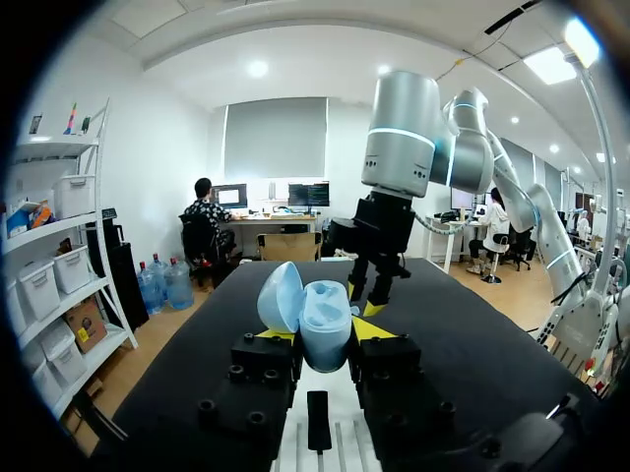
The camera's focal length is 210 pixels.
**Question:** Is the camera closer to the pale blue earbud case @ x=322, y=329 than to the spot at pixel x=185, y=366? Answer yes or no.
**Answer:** yes

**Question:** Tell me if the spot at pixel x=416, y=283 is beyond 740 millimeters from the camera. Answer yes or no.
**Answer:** no

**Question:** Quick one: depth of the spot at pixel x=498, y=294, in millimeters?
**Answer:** 1535 millimeters

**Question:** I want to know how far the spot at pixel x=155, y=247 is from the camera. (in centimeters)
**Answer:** 172.0 centimeters

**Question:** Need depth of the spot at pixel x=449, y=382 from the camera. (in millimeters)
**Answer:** 194 millimeters

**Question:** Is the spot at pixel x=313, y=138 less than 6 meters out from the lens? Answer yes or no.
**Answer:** yes

